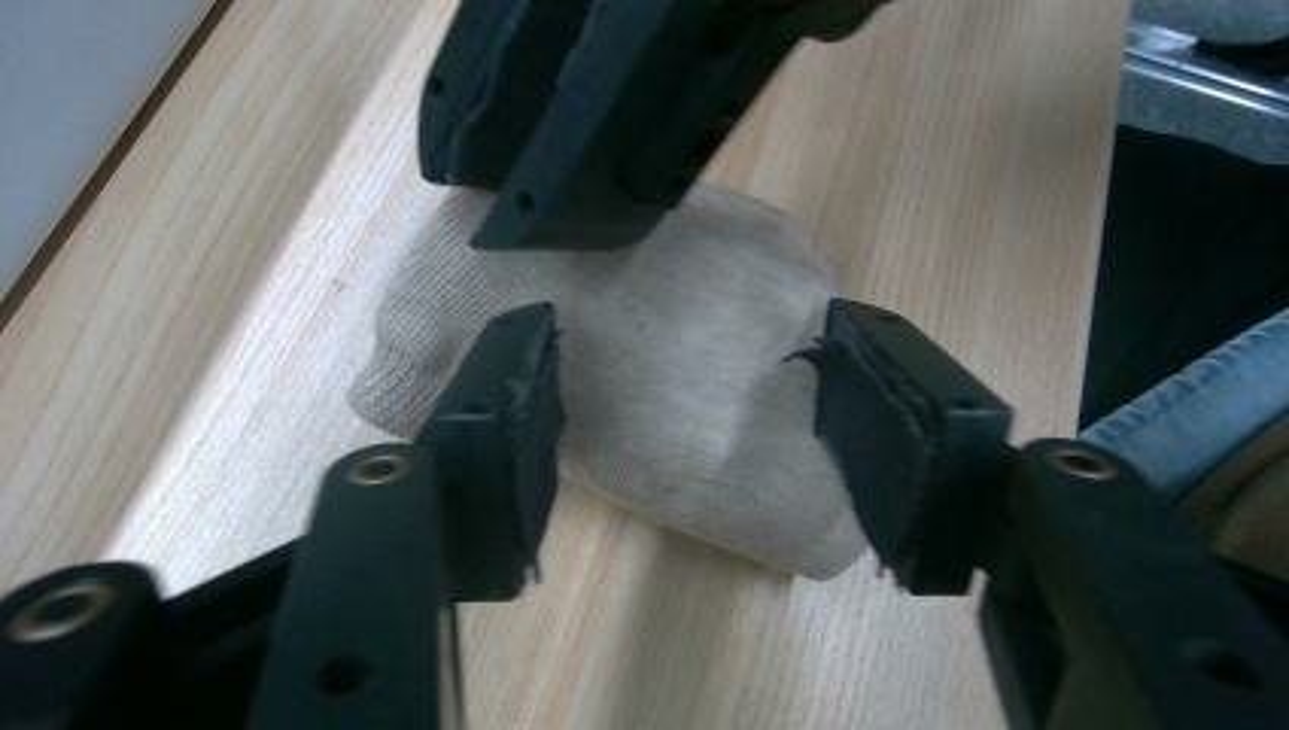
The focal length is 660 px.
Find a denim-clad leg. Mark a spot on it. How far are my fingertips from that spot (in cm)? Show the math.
Where the fingertips would meet: at (701, 409), depth: about 11.4 cm
Denim-clad leg: at (1202, 412), depth: about 21.0 cm
Ahead = object depth - fingertip depth = 21.0 - 11.4 = 9.6 cm
Right of the fingertips: about 16.9 cm
Down from the fingertips: about 0.7 cm
Straight-line distance = sqrt(ahead^2 + right^2 + down^2) = sqrt(9.6^2 + 16.9^2 + 0.7^2) = 19.4 cm
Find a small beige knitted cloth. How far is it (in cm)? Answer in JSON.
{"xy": [685, 412], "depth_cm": 10.8}
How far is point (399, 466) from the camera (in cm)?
7.2
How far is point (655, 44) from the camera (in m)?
0.066
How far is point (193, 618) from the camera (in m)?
0.064
